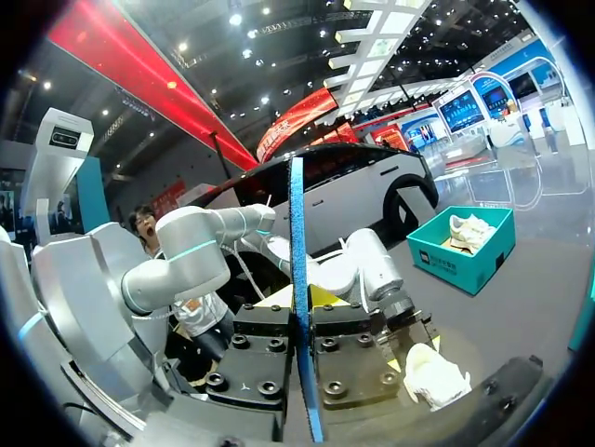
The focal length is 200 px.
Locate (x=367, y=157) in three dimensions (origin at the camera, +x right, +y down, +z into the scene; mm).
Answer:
(975, -833, 2722)

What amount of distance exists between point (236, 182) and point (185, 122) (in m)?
3.79

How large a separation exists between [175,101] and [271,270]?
192.59 inches

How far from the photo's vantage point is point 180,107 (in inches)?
160.91

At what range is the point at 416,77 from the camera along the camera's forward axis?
18.766 feet

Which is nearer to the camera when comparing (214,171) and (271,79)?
(271,79)

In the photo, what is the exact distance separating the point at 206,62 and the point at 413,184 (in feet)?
18.02

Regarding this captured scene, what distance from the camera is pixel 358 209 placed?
2.72m

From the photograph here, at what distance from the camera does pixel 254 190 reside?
110.86 inches

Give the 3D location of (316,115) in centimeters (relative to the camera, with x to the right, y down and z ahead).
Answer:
(48.6, -323.5, 586.2)

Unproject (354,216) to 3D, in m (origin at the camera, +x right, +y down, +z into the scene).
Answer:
(0.751, 0.031, 2.729)

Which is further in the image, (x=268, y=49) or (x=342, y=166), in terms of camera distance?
(x=268, y=49)

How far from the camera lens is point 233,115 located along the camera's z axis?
19.194 feet

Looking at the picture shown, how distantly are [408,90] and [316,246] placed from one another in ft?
24.84

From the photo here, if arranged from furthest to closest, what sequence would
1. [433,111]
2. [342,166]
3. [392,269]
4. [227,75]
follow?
[433,111]
[227,75]
[342,166]
[392,269]

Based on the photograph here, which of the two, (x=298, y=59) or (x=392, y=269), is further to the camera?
(x=298, y=59)

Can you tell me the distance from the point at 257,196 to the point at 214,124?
165.76 inches

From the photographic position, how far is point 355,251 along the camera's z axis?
489mm

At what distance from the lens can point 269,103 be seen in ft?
19.71

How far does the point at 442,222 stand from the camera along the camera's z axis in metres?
0.72

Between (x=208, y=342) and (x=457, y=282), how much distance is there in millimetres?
1383

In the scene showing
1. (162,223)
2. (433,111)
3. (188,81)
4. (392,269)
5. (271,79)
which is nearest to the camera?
(162,223)

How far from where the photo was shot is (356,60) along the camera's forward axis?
4819 millimetres
